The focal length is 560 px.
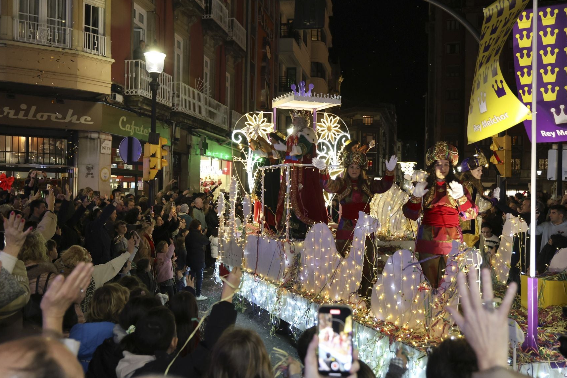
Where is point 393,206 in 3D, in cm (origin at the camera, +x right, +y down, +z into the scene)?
(248, 39, 1268)

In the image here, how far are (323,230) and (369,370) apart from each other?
15.5 ft

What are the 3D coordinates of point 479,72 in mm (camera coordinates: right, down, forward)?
(1949, -1162, 5638)

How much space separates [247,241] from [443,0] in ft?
201

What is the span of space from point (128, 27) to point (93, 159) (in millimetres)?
4434

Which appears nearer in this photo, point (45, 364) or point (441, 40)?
point (45, 364)

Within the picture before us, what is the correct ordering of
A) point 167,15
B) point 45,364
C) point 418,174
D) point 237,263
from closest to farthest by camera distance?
point 45,364
point 418,174
point 237,263
point 167,15

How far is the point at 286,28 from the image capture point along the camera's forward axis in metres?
38.0

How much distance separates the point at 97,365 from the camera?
349 cm

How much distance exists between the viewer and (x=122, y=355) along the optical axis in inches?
135

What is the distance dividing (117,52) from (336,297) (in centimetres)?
1237

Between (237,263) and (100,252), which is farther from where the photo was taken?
(237,263)

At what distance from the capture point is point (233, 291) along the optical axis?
343cm

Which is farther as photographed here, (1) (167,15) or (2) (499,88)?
(1) (167,15)

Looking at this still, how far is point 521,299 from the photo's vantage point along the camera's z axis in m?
6.87

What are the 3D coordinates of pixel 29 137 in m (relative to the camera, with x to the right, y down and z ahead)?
(-6.80, -1.36, 15.01)

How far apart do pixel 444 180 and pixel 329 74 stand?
47.0 m

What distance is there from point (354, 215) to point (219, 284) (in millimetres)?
5193

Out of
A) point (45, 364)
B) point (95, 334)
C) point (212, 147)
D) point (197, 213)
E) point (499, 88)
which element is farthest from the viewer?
point (212, 147)

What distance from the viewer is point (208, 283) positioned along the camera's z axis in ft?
40.8

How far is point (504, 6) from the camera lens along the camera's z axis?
5.55 m

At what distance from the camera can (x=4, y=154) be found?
569 inches

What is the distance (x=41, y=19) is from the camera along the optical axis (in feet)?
47.0
